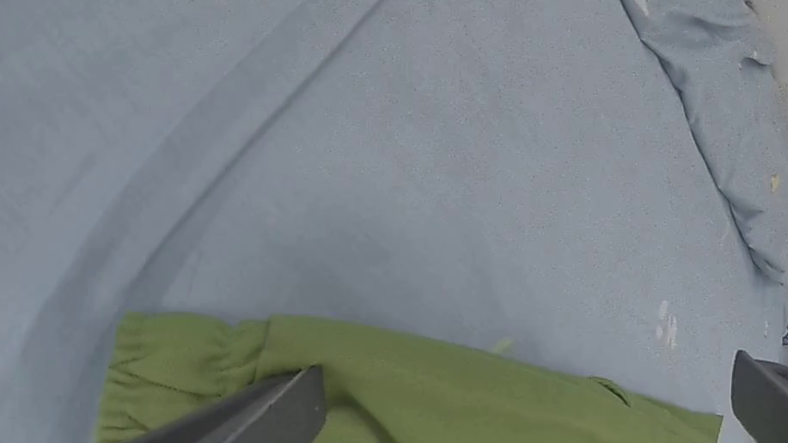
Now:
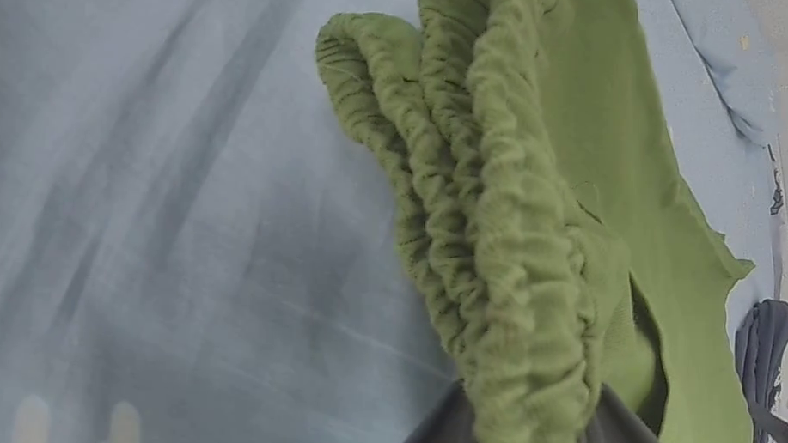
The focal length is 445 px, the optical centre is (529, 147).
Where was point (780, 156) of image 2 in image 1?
out of view
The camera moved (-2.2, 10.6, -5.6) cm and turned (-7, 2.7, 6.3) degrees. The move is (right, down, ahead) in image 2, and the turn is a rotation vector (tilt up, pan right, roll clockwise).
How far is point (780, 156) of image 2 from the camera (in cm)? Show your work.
Match in image 1: out of view, so can't triangulate
Depth by eye ≈ 109.6 cm
